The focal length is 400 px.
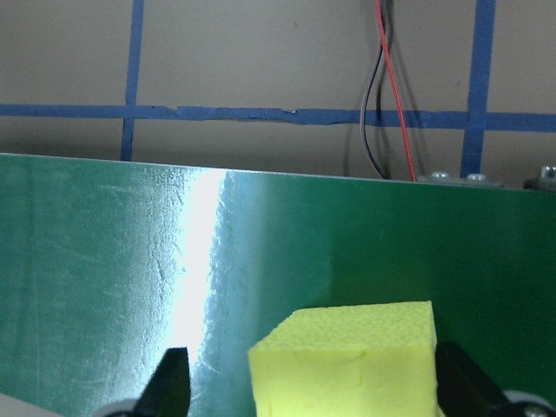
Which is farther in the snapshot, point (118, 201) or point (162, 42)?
point (162, 42)

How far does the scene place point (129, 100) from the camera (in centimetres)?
26.4

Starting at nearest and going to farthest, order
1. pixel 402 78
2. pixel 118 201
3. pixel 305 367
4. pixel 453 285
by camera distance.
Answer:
pixel 305 367
pixel 453 285
pixel 118 201
pixel 402 78

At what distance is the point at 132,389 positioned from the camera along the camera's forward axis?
0.633 ft

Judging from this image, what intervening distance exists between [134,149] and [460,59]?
0.204 m

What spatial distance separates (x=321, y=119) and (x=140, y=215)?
0.116 meters

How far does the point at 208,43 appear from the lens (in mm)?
250

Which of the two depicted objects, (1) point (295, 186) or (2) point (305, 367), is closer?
(2) point (305, 367)

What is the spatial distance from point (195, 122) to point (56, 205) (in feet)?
0.312

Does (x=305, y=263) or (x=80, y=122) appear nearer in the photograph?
(x=305, y=263)

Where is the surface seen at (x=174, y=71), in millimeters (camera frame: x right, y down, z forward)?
(-68, -87, 256)

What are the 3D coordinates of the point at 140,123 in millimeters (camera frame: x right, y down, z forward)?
(-92, -55, 263)

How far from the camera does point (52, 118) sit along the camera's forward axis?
0.912 feet

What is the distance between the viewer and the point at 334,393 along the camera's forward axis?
4.73 inches

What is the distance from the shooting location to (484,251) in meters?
0.156

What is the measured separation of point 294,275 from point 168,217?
6.5cm

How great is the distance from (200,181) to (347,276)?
0.257 feet

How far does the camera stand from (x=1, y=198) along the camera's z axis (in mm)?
208

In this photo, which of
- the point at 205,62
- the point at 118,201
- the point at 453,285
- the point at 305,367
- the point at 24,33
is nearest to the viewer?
the point at 305,367

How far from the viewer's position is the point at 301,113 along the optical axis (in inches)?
9.40

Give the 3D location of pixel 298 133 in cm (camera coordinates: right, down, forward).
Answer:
(1.0, -4.5, 24.0)

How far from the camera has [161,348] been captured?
7.45 inches

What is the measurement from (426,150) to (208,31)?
15.0cm
